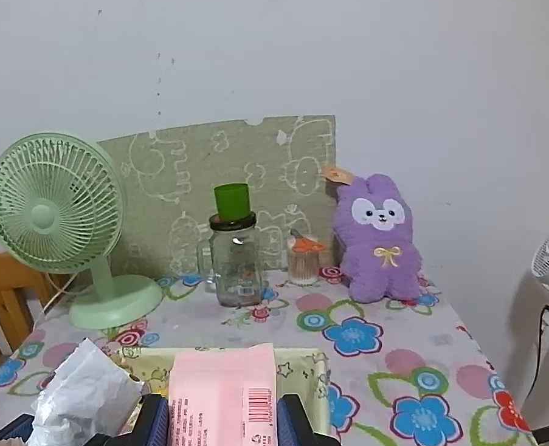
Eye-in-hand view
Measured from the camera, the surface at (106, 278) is 58.0cm away.
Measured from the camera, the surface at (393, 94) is 62.5cm away.
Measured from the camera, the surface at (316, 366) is 28.6cm away.
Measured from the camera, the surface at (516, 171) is 66.2cm away.
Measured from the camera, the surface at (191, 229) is 68.8cm away.
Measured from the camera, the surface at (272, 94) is 62.4cm away.
